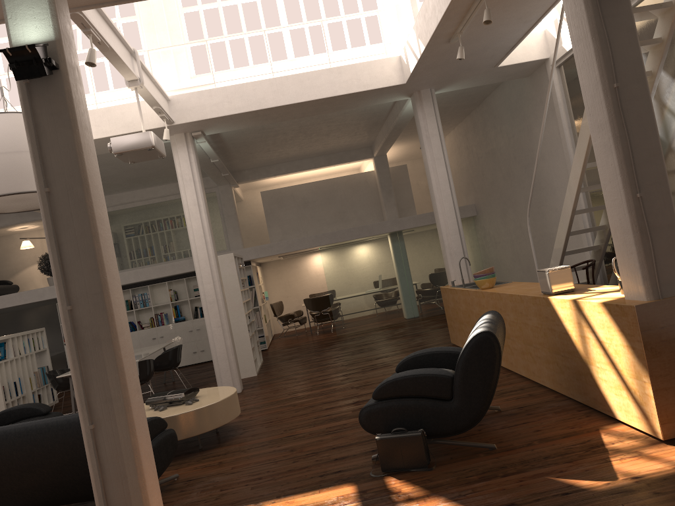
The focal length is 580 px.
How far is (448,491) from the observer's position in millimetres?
4756

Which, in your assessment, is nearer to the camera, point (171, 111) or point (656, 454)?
point (656, 454)

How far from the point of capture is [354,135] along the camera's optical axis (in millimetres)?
15664

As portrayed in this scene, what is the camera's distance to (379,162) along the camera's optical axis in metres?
17.7

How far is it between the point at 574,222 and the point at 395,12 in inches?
215

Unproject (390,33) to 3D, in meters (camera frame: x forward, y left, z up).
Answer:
(11.71, -1.06, 4.39)

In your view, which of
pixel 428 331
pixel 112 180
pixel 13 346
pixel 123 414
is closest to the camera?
pixel 123 414

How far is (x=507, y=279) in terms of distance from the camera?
15486mm

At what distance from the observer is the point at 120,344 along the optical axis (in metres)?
4.70

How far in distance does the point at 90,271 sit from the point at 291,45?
27.2 ft

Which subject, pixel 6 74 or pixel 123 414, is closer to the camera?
pixel 123 414

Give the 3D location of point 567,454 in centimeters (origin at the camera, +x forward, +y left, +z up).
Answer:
(503, -198, -173)

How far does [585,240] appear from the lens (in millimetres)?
10797

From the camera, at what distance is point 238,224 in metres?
17.4

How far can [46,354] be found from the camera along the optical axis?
13786mm

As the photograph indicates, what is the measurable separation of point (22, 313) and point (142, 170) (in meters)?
9.55

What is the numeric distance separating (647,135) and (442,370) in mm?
2768

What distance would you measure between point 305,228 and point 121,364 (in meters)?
13.5

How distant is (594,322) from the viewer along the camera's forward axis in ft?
18.4

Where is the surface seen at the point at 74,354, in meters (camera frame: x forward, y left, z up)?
(4.61, 2.07, -0.80)

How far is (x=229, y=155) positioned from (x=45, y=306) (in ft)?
34.2

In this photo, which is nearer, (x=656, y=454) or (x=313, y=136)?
(x=656, y=454)

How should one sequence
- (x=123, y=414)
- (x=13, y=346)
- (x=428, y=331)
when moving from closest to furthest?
(x=123, y=414) < (x=13, y=346) < (x=428, y=331)
